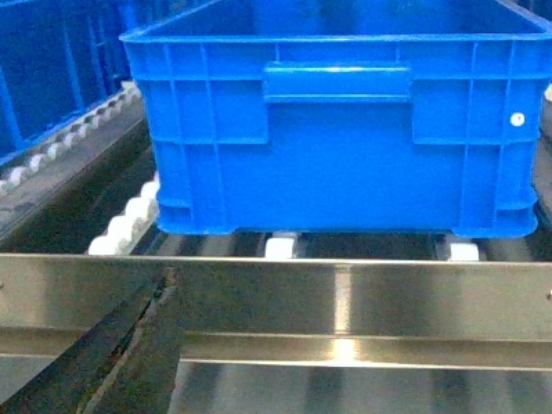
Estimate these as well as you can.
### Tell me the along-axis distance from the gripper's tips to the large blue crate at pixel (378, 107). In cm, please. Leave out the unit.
29.3

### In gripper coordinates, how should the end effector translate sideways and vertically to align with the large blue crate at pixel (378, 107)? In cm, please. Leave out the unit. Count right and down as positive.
[0.6, 8.9]

